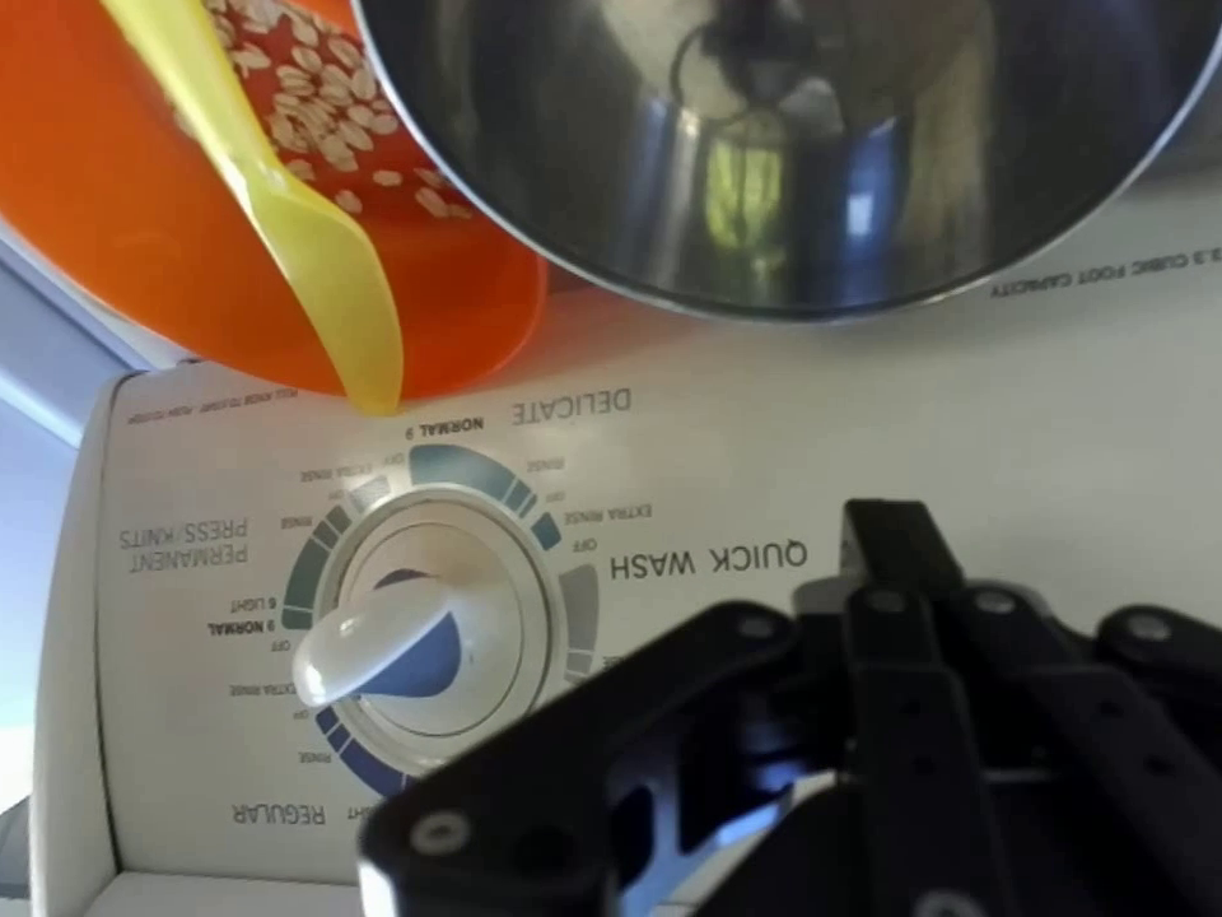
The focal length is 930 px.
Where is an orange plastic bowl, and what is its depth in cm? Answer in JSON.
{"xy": [83, 229], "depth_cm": 21.2}
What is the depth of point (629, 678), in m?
0.108
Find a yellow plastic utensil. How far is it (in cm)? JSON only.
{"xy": [323, 273], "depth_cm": 19.8}
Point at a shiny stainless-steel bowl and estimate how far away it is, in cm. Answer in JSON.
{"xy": [807, 191], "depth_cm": 16.7}
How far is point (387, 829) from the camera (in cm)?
8.4
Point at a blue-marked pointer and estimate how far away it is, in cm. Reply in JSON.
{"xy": [425, 637], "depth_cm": 21.0}
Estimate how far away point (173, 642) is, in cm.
26.4
